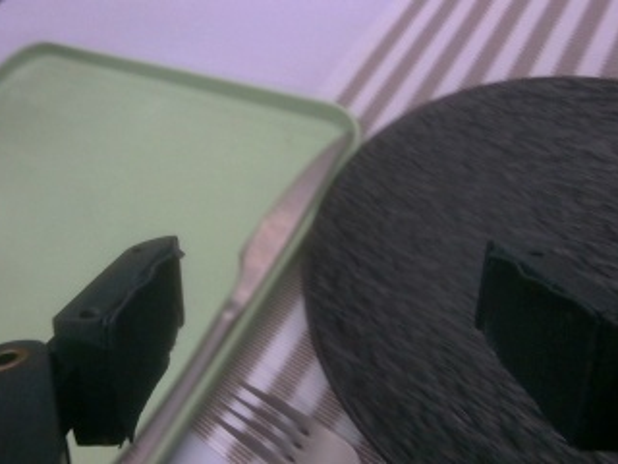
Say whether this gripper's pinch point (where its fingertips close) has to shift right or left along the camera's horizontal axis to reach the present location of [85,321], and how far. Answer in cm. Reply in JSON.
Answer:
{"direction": "left", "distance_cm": 3.8}

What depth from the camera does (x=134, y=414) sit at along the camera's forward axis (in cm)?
7.0

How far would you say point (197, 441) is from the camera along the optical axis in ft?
0.590

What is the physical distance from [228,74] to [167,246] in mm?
263

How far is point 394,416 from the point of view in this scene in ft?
0.502

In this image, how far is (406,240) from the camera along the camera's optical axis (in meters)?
0.197

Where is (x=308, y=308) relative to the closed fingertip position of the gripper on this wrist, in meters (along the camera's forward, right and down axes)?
(0.066, -0.004, 0.024)

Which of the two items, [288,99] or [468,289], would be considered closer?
[468,289]

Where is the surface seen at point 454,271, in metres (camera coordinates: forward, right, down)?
(0.188, 0.064, 0.018)

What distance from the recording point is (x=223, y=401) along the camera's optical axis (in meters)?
0.187

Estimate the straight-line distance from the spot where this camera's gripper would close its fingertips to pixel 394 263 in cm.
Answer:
8.7

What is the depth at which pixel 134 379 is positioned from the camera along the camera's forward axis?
7.1 centimetres

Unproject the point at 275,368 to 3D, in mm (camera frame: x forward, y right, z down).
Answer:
(191, -16, 62)

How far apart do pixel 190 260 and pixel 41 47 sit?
31.5 centimetres

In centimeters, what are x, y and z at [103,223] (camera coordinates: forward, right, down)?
(25.9, -13.0, -0.6)

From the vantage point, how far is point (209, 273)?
22.3 cm

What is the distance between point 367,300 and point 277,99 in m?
0.157

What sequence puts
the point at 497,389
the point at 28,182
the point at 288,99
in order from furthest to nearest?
the point at 28,182
the point at 288,99
the point at 497,389

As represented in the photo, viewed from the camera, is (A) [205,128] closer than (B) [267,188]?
No

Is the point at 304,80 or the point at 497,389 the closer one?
the point at 497,389

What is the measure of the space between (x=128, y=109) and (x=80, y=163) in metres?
0.057

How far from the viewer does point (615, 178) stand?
0.196m

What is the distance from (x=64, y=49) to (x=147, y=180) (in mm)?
212

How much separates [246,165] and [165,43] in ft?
0.607

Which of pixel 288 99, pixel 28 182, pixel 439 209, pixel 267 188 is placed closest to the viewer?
pixel 439 209

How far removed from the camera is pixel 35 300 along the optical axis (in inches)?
9.37

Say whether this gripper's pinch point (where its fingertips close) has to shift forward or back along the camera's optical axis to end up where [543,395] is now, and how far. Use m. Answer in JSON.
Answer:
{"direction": "back", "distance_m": 0.036}
